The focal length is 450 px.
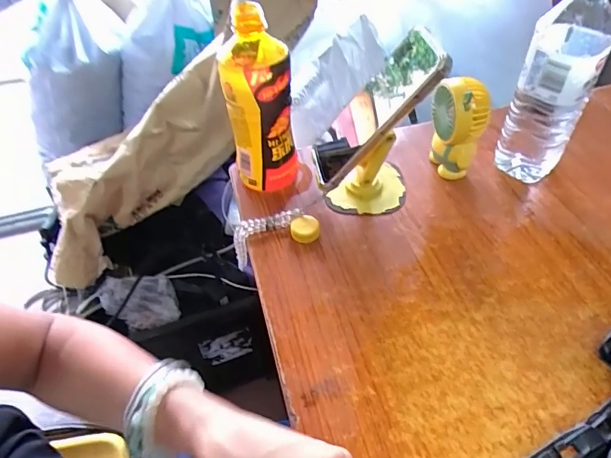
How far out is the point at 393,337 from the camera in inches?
15.20

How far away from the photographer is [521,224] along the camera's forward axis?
1.519 feet

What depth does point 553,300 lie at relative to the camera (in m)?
0.400

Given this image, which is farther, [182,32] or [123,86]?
[123,86]

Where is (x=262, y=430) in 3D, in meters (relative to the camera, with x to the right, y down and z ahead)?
(-0.024, 0.112, 0.249)

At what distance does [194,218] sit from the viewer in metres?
0.936

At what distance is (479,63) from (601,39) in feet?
2.034

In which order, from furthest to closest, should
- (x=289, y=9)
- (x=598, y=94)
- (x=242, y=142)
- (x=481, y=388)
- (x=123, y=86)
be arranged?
(x=123, y=86) → (x=289, y=9) → (x=598, y=94) → (x=242, y=142) → (x=481, y=388)

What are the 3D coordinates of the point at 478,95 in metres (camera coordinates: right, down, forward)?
(0.173, -0.134, 0.449)

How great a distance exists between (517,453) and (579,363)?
9.7cm

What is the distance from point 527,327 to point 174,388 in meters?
0.293

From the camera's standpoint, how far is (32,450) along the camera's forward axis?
15.62 inches

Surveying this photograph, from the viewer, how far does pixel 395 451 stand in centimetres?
32.3

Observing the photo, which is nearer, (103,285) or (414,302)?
(414,302)

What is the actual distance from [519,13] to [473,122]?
64.0 cm

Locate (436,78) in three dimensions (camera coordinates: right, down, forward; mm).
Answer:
(116, -133, 396)

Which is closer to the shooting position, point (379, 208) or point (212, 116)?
point (379, 208)

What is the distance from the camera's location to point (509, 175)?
1.720 ft

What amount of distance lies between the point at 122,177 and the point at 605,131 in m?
0.702

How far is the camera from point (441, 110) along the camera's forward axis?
1.579ft

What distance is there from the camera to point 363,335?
0.388 meters

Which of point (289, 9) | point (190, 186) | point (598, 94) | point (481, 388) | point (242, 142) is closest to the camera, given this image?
point (481, 388)

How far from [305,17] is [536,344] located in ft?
2.113
